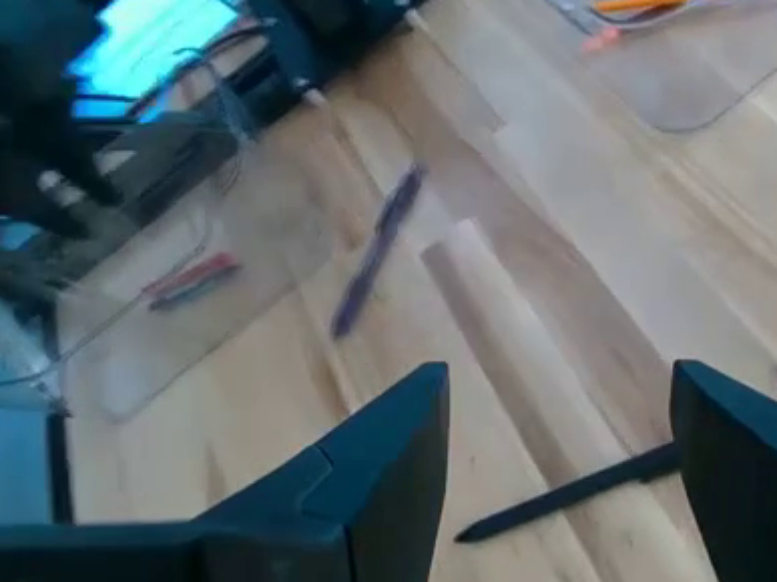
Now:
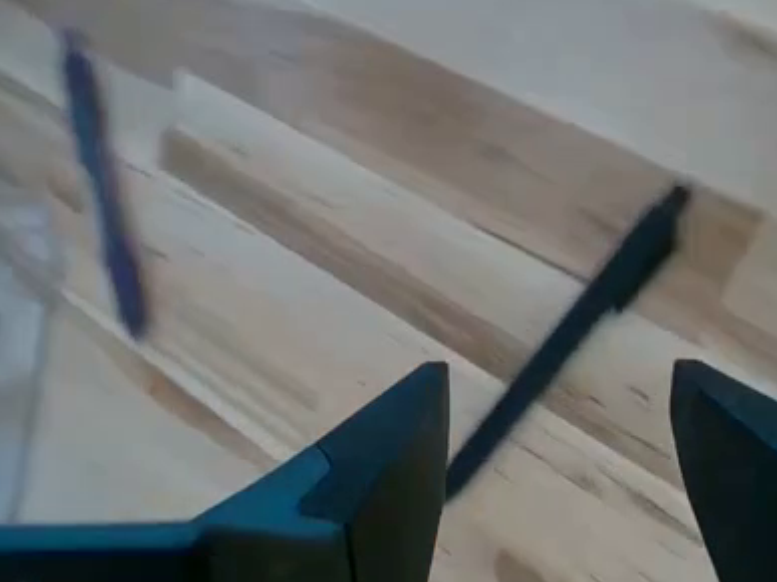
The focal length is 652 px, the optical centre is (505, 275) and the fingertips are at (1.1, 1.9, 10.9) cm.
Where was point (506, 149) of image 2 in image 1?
[630, 364]
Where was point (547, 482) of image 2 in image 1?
[538, 564]
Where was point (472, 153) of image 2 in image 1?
[608, 353]
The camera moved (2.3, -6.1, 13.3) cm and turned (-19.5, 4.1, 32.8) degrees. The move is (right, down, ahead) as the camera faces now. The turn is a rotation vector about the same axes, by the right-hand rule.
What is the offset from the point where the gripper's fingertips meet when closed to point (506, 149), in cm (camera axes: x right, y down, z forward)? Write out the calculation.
In image 1: (630, 364)
Lens distortion: small
Without the rotation = (630, 364) rotated by (19.5, -4.1, -32.8) degrees = (553, 81)
Disparity in y = 81 - 149 = -68 px
Pixels from centre = 81 - 275 = -194 px
Depth = (focal length * move down - pixels from centre * move ahead) / disparity = (652 * (-6.1) - (-194) * 13.3) / (-68) = (-3977.2 - (-2580.2)) / (-68) = -1397 / (-68) = 20.5 cm
Right of the camera = (x - centre x) * depth / focal length = (506 - 505) * 20.5 / 652 = 0.0 cm
Down from the camera = (y - centre y) * depth / focal length = (149 - 275) * 20.5 / 652 = -4.0 cm
Offset = (right, down, depth) - fingertips = (0.0, -4.0, 20.5) - (1.1, 1.9, 10.9) = (-1.1, -5.9, 9.6) cm
Between the fingers? no
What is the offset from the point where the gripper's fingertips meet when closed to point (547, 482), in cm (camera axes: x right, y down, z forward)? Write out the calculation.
In image 1: (538, 564)
Lens distortion: small
Without the rotation = (538, 564) rotated by (19.5, -4.1, -32.8) degrees = (572, 290)
Disparity in y = 290 - 482 = -192 px
Pixels from centre = 290 - 275 = 15 px
Depth = (focal length * move down - pixels from centre * move ahead) / disparity = (652 * (-6.1) - 15 * 13.3) / (-192) = (-3977.2 - 199.5) / (-192) = -4176.7 / (-192) = 21.8 cm
Right of the camera = (x - centre x) * depth / focal length = (547 - 505) * 21.8 / 652 = 1.4 cm
Down from the camera = (y - centre y) * depth / focal length = (482 - 275) * 21.8 / 652 = 6.9 cm
Offset = (right, down, depth) - fingertips = (1.4, 6.9, 21.8) - (1.1, 1.9, 10.9) = (0.3, 5.0, 10.9) cm
Between the fingers? no
